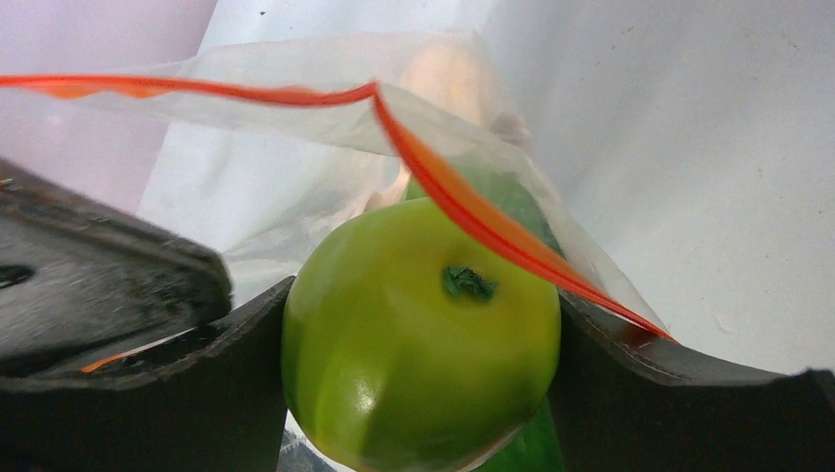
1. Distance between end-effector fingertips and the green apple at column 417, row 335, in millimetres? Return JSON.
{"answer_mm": 60}
